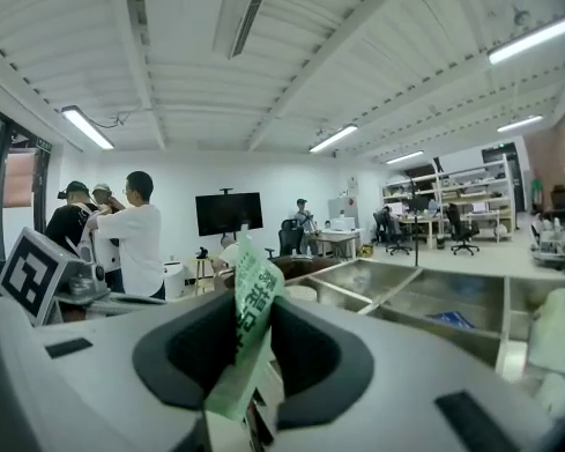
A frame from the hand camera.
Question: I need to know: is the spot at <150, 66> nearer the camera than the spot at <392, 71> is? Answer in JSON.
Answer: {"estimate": true}

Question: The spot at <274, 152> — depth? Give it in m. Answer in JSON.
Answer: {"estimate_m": 3.72}

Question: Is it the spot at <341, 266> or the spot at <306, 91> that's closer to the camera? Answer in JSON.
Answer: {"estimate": "spot at <341, 266>"}

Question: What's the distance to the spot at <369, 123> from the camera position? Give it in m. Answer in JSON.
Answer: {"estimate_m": 2.71}

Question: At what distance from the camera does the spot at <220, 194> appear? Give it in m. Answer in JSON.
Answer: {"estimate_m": 3.01}

